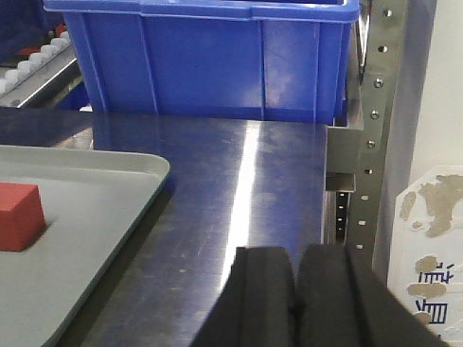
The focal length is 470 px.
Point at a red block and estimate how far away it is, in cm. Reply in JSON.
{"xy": [18, 220], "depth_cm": 32.1}
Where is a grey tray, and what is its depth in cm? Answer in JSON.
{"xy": [97, 192], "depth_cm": 39.9}
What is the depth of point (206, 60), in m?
0.528
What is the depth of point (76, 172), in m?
0.427
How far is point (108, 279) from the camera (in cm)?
31.1
